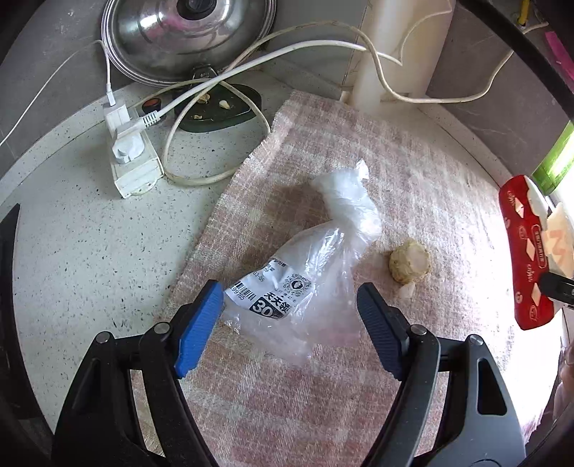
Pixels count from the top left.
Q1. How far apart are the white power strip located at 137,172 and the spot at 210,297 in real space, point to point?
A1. 171 mm

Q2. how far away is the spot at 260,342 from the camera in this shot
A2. 132 mm

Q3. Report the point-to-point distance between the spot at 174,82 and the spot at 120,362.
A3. 398 mm

